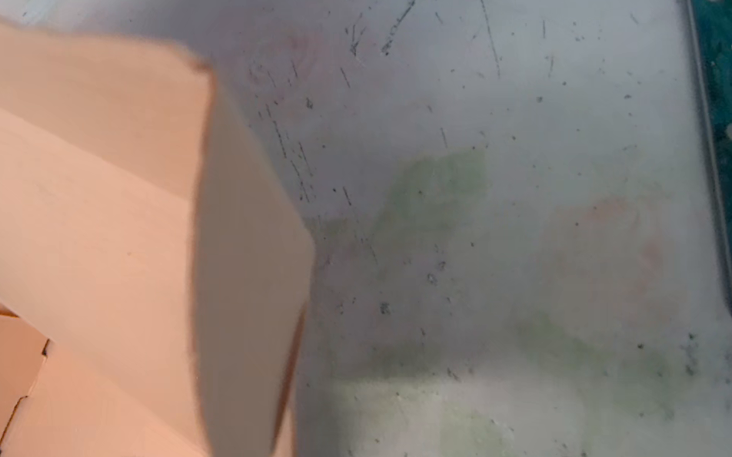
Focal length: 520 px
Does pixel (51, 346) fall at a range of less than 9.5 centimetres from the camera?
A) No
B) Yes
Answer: A)
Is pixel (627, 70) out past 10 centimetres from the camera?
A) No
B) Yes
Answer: B)
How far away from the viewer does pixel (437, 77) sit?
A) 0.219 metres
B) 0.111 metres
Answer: A)
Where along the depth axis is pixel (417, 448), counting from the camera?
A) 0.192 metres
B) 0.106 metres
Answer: A)
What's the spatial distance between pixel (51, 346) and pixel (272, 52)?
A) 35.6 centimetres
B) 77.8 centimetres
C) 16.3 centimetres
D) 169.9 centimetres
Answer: C)
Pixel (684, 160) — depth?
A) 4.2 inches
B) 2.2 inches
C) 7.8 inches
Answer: C)
